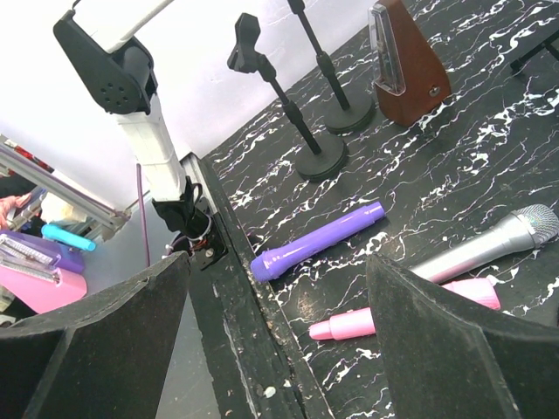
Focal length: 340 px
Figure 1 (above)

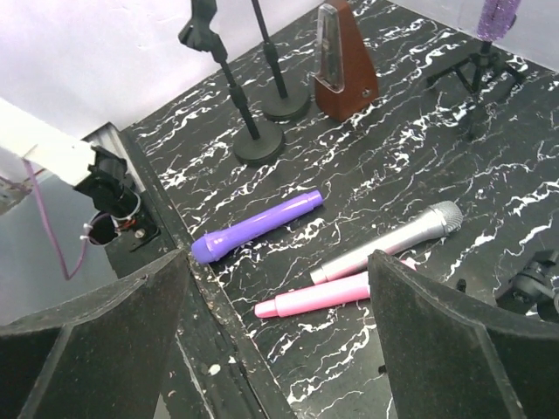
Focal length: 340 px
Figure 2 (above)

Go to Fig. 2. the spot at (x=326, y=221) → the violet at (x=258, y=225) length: 114 mm
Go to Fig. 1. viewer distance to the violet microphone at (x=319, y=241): 543 mm
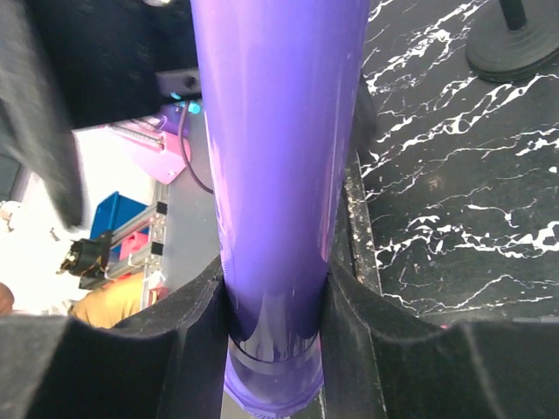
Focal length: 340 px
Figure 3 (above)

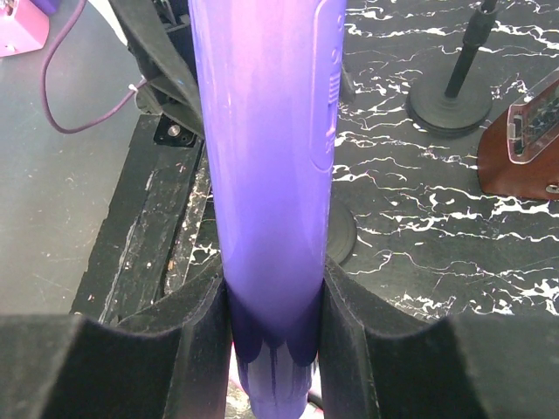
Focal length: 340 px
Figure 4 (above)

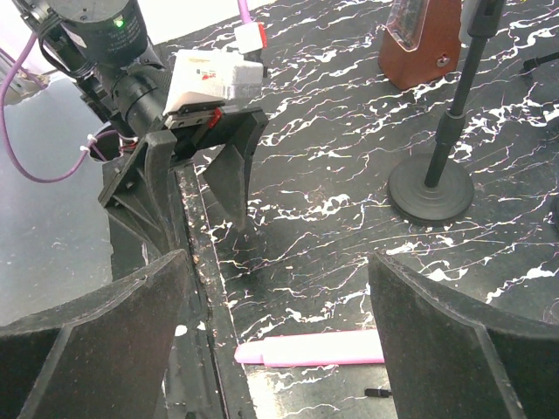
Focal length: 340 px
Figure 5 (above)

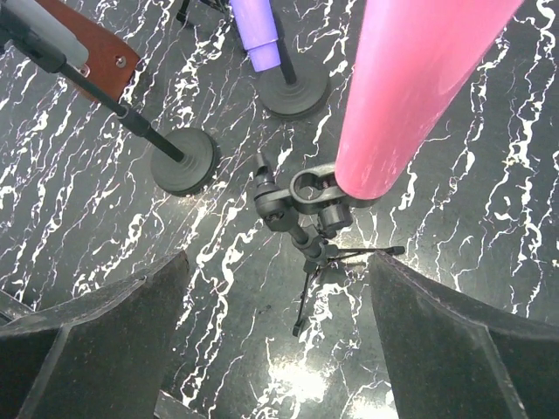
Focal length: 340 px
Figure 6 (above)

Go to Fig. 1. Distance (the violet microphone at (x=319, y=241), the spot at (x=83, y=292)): 665 mm
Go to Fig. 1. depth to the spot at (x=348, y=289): 505 mm
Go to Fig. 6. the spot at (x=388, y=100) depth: 109 mm
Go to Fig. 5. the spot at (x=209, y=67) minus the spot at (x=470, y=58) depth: -53 mm
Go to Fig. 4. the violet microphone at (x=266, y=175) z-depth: 78 mm
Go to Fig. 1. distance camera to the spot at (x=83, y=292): 862 mm
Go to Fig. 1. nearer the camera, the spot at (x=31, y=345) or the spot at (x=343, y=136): the spot at (x=31, y=345)
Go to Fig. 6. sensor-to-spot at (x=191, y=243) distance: 493 mm
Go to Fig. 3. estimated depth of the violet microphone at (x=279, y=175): 70 mm
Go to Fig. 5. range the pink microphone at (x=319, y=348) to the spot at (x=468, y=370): 314 mm
